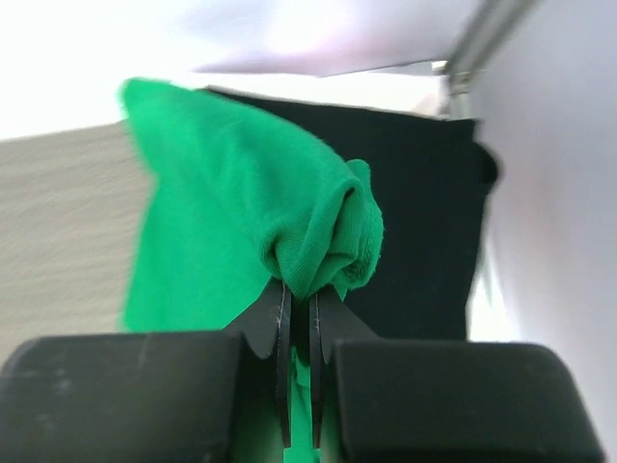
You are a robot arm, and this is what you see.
Q: Tell me the distance from the camera to the black shirt near x=424, y=211. Give it in cm.
A: Looking through the camera, the black shirt near x=424, y=211 is about 29.8 cm away.
Q: farther from camera: the spot at pixel x=44, y=367 or the spot at pixel x=87, y=227?
A: Out of the spot at pixel x=44, y=367 and the spot at pixel x=87, y=227, the one further from the camera is the spot at pixel x=87, y=227.
Q: How far is the black shirt near x=424, y=211 away from the spot at pixel x=412, y=384 in cm?
A: Between the black shirt near x=424, y=211 and the spot at pixel x=412, y=384, the distance is 28.0 cm.
Q: I'd like to know the distance between the spot at pixel x=87, y=227 and the spot at pixel x=555, y=236. Give it in cm.
A: The vector from the spot at pixel x=87, y=227 to the spot at pixel x=555, y=236 has a length of 42.0 cm.
Q: How far away from the viewer does the spot at pixel x=39, y=409 sit in cm?
A: The camera depth at the spot at pixel x=39, y=409 is 3.0 cm.
Q: The spot at pixel x=563, y=310 is how far from the camera in cm?
A: The depth of the spot at pixel x=563, y=310 is 25.7 cm.
